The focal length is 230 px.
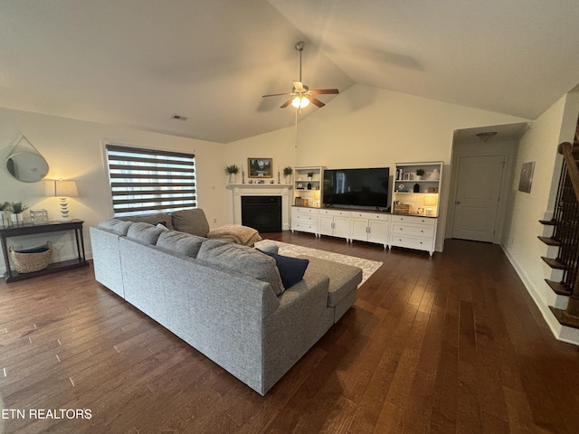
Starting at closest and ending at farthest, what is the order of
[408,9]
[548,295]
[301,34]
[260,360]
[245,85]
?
[260,360] < [408,9] < [548,295] < [301,34] < [245,85]

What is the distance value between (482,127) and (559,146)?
5.91 feet

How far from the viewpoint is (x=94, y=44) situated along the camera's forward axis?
257 cm

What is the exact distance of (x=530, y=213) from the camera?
11.1 feet

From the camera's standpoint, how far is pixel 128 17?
7.80 ft

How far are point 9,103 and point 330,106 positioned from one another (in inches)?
227

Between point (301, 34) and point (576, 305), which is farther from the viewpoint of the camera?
point (301, 34)

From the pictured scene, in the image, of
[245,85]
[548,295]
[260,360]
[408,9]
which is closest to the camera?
[260,360]

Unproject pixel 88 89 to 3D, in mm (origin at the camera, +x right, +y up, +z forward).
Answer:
(-2823, 1783, 3248)

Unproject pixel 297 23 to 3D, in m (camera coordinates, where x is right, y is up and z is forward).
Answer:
(0.10, 2.52, 3.01)

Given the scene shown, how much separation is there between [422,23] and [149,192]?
540cm

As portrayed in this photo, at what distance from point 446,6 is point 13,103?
17.6 feet

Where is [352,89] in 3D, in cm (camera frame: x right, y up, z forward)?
(148, 299, 545)

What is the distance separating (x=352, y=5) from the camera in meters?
2.27

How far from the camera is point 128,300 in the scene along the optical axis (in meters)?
2.64

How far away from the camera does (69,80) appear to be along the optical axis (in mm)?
3006

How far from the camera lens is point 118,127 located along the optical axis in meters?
4.48

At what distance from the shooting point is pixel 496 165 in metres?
5.32

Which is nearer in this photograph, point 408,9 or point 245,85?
point 408,9

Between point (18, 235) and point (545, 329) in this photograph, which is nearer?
point (545, 329)

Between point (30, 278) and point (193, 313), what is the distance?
334 centimetres

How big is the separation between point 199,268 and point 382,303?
83.1 inches

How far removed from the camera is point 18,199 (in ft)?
11.6
